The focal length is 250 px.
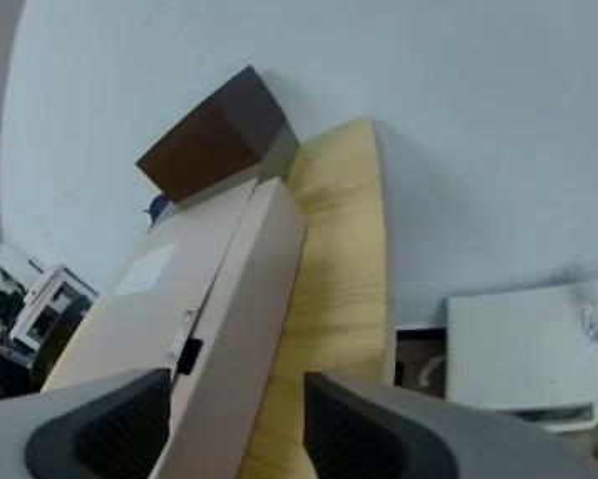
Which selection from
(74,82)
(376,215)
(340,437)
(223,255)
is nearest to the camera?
(340,437)

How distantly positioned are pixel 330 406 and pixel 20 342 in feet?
6.838

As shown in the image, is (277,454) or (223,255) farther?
(223,255)

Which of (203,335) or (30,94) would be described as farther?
(30,94)

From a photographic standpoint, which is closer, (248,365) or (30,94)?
(248,365)

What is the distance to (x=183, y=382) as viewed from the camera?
0.109m

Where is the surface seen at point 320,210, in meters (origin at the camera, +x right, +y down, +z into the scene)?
(0.022, -0.029, 0.260)

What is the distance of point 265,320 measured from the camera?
0.164 metres

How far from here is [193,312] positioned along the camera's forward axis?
5.64 inches

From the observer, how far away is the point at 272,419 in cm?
13.3

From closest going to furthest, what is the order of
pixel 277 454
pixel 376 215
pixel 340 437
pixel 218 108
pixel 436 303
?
pixel 340 437 → pixel 277 454 → pixel 376 215 → pixel 218 108 → pixel 436 303

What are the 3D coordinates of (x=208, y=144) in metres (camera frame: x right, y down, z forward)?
(-0.108, -0.119, 0.291)

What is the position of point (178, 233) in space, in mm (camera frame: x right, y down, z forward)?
(-128, -7, 252)

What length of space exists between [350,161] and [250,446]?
287 mm

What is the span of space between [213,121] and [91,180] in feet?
1.914

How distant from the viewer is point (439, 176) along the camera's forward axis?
0.405 metres

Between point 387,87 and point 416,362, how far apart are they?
0.791m

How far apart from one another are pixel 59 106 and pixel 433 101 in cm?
75.8

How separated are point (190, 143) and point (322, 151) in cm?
17.8

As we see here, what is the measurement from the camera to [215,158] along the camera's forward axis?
305 mm

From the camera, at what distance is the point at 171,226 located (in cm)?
27.9

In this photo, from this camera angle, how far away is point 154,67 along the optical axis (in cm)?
34.3

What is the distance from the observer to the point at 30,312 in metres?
0.976
